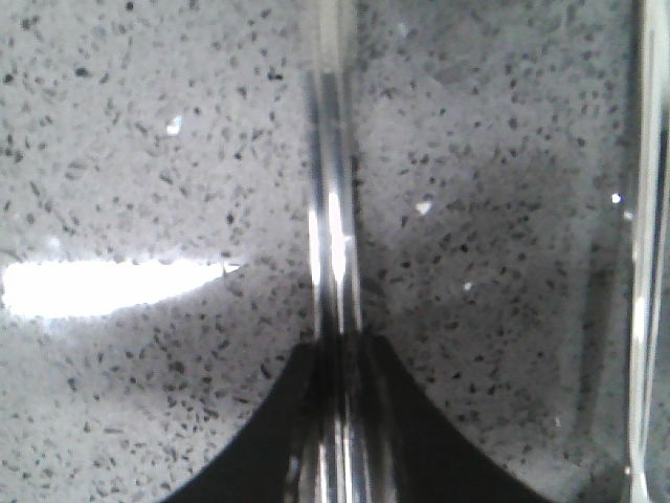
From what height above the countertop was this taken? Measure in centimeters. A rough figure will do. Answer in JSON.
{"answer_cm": 12}

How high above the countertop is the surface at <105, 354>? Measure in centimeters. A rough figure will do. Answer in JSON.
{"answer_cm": 0}

